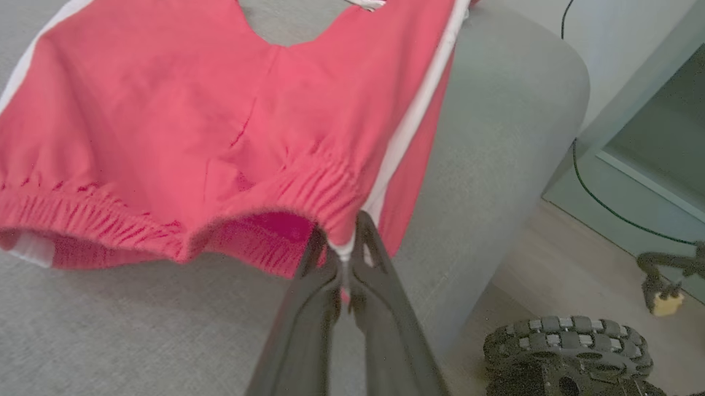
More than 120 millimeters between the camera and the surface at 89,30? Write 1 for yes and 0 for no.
1
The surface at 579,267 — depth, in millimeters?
761 millimeters
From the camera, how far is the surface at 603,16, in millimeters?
775 millimeters
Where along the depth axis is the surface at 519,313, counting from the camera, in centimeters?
66.3 centimeters
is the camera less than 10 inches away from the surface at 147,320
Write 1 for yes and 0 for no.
1
